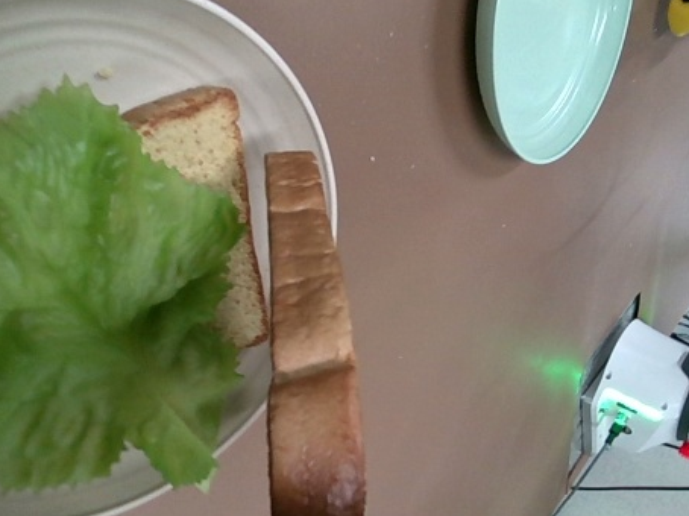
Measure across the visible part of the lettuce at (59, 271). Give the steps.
Physical size ~ 12.4 cm
Edges: (59, 85), (59, 486)
Apparent size = 486 - 85 = 401 px
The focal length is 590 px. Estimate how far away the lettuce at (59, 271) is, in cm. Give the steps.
Depth = focal length * physical size / apparent size = 590 * 12.4 / 401 = 18.2 cm
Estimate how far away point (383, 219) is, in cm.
35.3
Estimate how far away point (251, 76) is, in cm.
23.9
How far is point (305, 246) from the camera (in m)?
0.16
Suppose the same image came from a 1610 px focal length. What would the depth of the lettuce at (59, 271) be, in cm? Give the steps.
Depth = focal length * physical size / apparent size = 1610 * 12.4 / 401 = 49.8 cm
